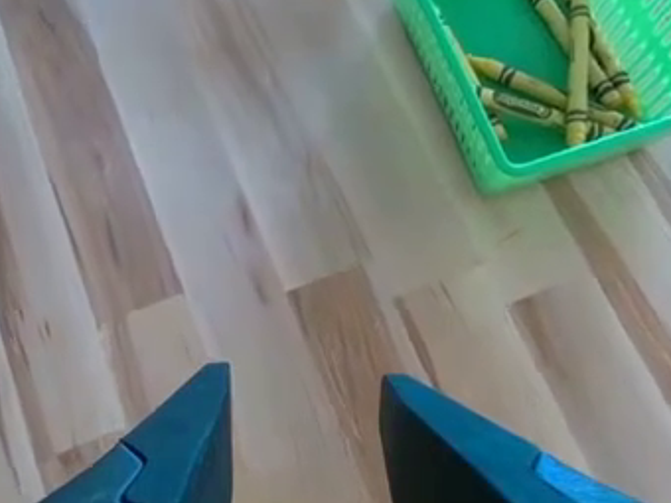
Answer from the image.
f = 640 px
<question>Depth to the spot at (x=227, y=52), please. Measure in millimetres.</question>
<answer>341</answer>
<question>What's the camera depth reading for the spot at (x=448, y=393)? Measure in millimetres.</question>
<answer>287</answer>
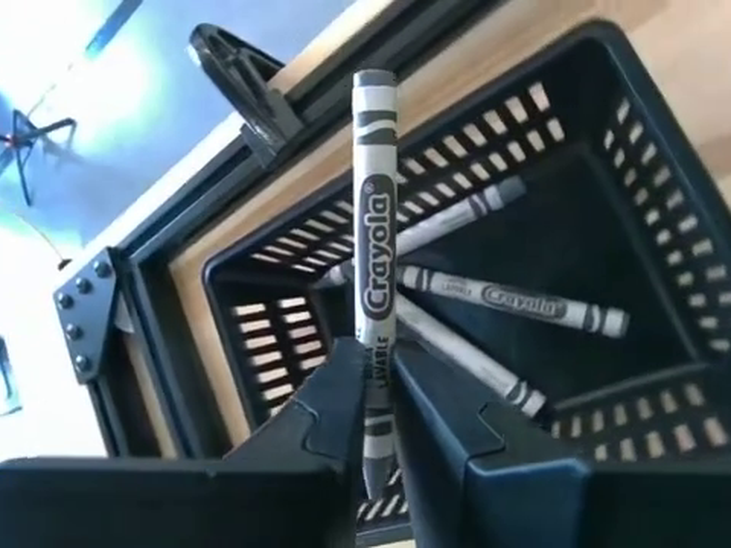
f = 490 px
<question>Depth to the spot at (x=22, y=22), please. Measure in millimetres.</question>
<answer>1903</answer>
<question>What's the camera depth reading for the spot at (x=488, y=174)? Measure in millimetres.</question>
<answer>173</answer>
